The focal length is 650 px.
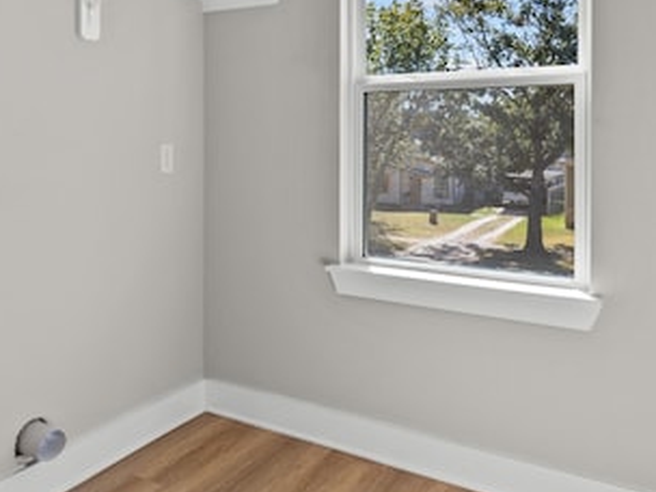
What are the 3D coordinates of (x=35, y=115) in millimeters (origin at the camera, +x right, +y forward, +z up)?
(-931, 1923, 411)

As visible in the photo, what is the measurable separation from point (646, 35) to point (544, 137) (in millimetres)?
412

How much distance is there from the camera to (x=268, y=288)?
268cm

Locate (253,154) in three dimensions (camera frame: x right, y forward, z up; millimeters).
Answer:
(-314, 2631, 380)

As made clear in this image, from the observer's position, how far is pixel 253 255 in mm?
2691

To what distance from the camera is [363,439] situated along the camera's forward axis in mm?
2559

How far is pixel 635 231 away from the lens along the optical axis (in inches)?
82.9

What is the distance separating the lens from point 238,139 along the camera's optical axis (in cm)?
265

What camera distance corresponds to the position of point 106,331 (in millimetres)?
2321

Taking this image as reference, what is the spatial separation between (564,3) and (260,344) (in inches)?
66.3

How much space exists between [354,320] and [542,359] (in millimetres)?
647

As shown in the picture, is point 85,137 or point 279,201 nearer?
point 85,137

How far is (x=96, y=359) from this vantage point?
2.29m

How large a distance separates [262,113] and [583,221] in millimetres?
1224

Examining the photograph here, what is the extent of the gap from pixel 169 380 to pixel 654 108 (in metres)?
1.97

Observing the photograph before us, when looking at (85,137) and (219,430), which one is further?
(219,430)

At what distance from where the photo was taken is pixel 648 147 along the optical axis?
205 centimetres

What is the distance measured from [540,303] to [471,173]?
1.59 feet

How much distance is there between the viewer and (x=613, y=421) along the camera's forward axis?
2.20 meters

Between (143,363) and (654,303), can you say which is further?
(143,363)

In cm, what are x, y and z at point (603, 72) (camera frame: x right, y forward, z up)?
(83, 208, 54)
